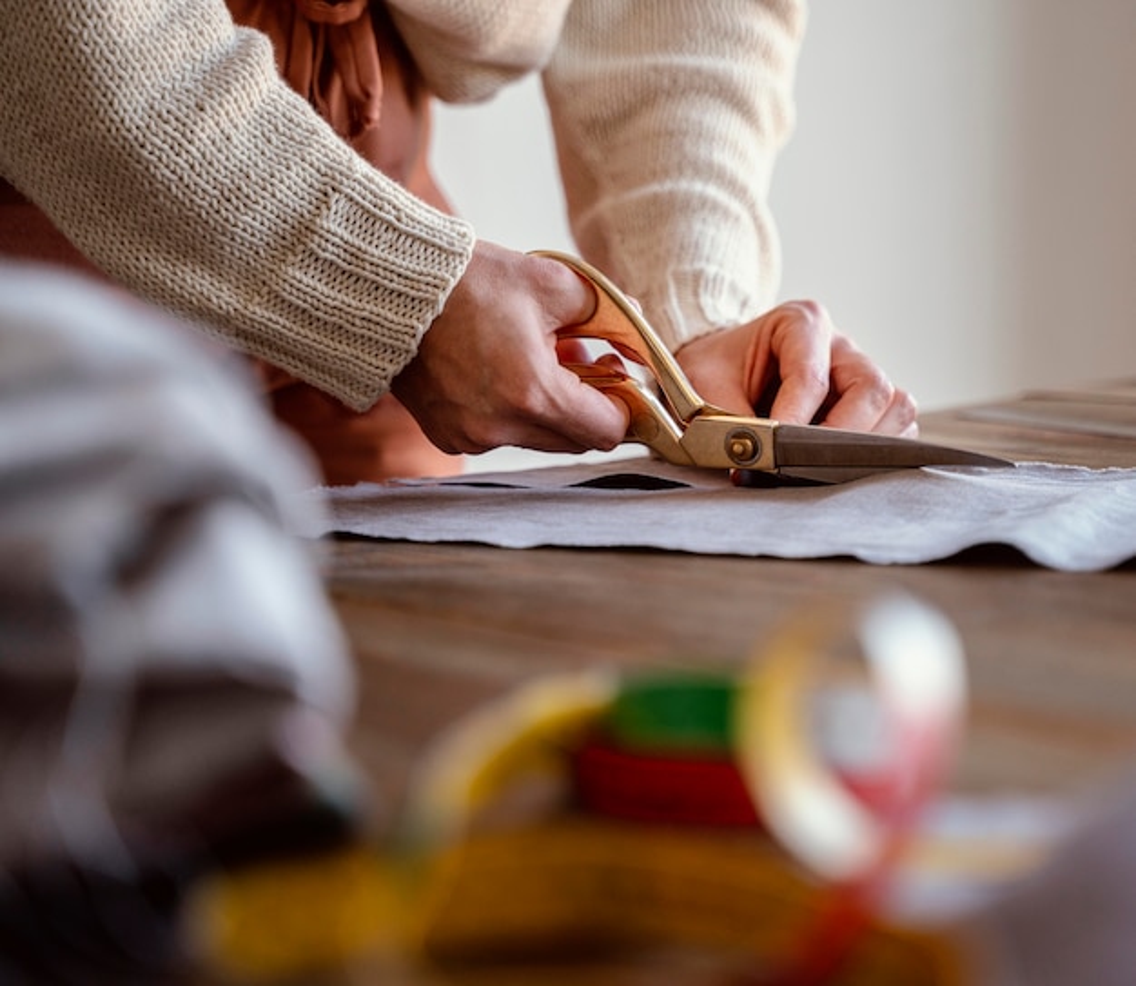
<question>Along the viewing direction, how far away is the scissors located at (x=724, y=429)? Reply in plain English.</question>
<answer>The depth is 98.7 cm.</answer>
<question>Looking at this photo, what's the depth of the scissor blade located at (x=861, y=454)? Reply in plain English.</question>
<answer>Around 97.0 cm.</answer>
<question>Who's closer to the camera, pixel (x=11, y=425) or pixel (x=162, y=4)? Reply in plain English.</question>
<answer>Should be pixel (x=11, y=425).</answer>
